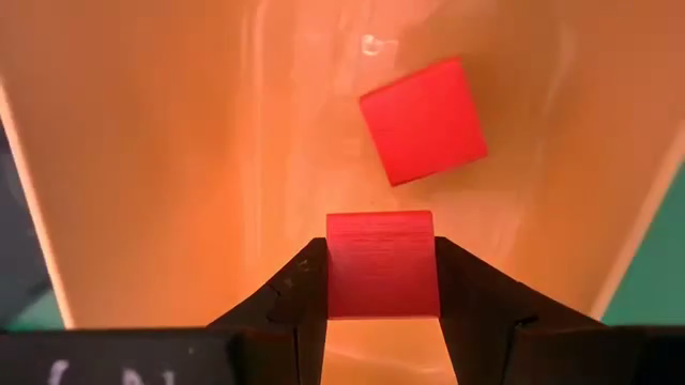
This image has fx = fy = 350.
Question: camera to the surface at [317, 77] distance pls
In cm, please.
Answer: 13.7

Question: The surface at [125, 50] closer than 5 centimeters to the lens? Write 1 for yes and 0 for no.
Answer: 0

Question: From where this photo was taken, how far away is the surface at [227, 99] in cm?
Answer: 13.8

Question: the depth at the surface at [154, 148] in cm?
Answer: 10.6

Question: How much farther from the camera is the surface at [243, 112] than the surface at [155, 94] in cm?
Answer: 4.3

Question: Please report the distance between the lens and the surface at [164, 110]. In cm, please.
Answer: 10.8

